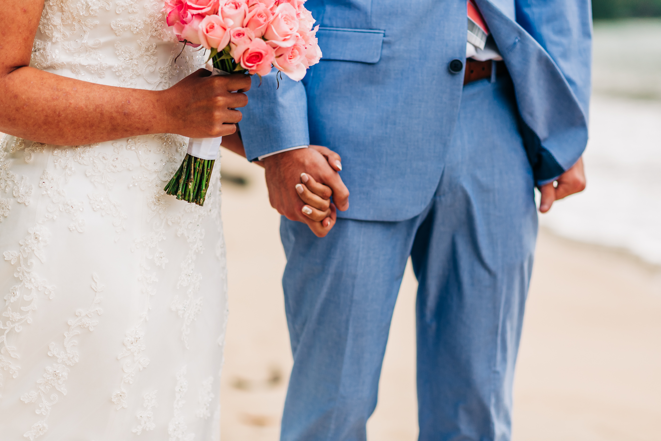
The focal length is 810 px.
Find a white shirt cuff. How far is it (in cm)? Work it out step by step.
Pixel: (281, 152)
Endpoints: (257, 158), (306, 145)
Size in pixels = sqrt((306 - 257)**2 + (158 - 145)**2) = 51 px
True size ~ 11.0 cm
Distance = focal length * true size / size in pixels = 810 * 11.0 / 51 = 174.7 cm
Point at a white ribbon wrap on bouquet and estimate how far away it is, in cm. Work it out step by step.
Pixel: (206, 143)
Endpoints: (201, 158), (220, 70)
Size in pixels = sqrt((220 - 201)**2 + (158 - 70)**2) = 90 px
True size ~ 16.9 cm
Distance = focal length * true size / size in pixels = 810 * 16.9 / 90 = 152.1 cm
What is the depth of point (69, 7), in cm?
141.8
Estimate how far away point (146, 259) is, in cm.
150.6
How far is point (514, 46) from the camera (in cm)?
177.6
